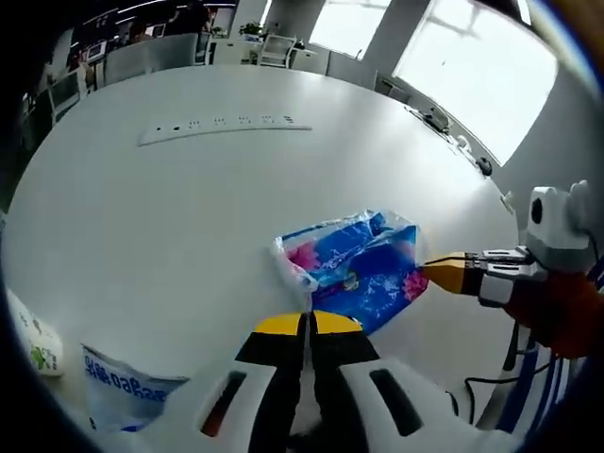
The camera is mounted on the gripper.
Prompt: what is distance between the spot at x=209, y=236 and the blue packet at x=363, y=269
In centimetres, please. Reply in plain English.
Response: Roughly 13.1 centimetres in a straight line.

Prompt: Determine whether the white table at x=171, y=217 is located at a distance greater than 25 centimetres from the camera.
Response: No

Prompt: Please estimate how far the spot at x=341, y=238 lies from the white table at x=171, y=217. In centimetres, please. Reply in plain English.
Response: 15.5 centimetres or so.

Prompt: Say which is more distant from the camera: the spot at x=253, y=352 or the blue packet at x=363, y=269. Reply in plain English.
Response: The blue packet at x=363, y=269 sits farther back.

